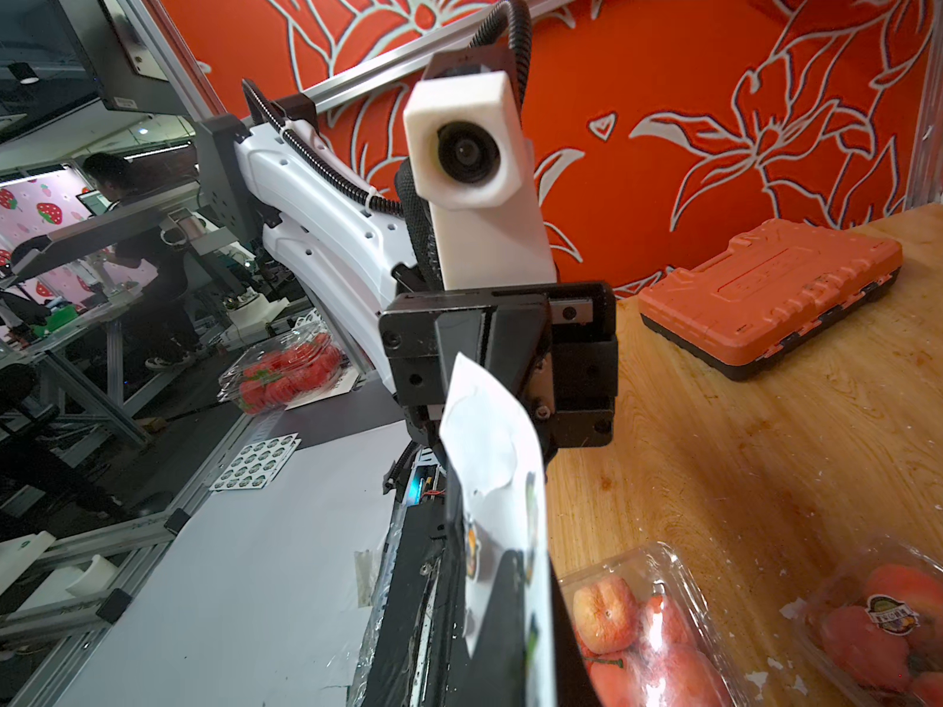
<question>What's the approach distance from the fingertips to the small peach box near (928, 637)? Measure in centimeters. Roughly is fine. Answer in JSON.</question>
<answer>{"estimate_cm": 7}</answer>
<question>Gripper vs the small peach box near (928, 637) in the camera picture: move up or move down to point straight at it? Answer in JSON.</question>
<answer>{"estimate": "down"}</answer>
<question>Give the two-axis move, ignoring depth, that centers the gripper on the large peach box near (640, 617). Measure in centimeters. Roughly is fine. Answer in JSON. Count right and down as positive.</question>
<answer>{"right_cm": 7, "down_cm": 18}</answer>
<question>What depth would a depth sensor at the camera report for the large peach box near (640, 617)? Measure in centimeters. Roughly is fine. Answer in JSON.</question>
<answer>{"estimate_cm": 26}</answer>
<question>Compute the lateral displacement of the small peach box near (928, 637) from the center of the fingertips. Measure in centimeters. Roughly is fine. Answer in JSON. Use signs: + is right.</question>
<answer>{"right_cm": 23}</answer>
